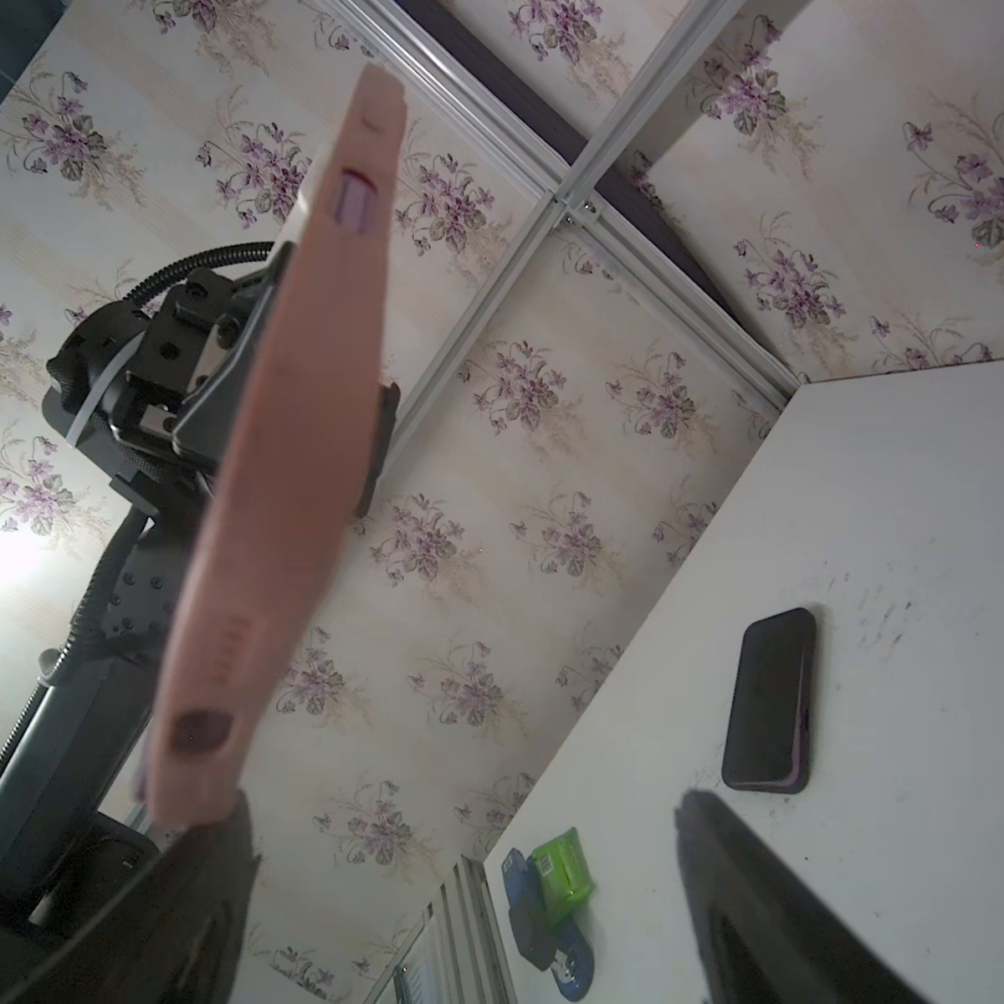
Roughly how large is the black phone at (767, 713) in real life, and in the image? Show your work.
Actual size ≈ 14.7 cm
Opposite edges: (763, 791), (774, 616)
Size in pixels = √((774 - 763)² + (791 - 616)²) = 175 px
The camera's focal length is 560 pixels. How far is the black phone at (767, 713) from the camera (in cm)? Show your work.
Depth = focal length · actual size / size in pixels = 560 · 14.7 / 175 = 47.0 cm
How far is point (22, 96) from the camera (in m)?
0.616
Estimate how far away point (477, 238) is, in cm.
71.0
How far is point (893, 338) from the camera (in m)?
0.587
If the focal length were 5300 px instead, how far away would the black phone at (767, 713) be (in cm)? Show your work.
Depth = focal length · actual size / size in pixels = 5300 · 14.7 / 175 = 445.2 cm
